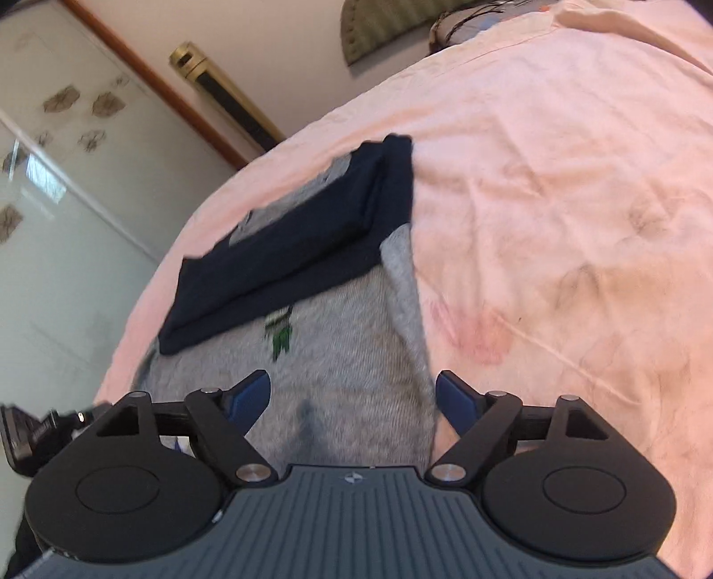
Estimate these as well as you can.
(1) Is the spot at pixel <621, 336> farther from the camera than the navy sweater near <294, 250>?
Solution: No
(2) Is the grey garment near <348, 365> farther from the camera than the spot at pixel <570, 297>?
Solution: Yes
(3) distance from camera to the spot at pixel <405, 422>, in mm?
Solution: The spot at pixel <405, 422> sits about 148 millimeters away.
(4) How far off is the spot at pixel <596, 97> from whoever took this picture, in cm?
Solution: Maybe 18.1 centimeters.
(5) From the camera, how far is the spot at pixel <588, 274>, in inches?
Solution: That's 5.1 inches.
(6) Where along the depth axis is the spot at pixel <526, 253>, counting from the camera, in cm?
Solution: 15.9 centimeters from the camera.
